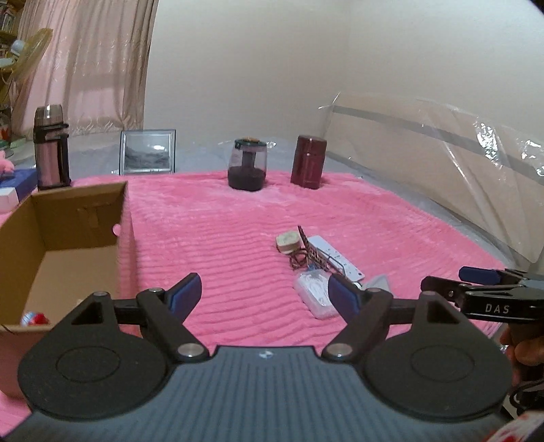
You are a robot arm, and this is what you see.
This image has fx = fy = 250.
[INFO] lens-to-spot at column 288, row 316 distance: 347 millimetres.
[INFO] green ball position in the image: Not in view.
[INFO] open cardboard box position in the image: column 78, row 217
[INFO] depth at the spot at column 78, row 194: 362 millimetres.
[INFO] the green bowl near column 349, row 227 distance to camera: No green bowl in this image.
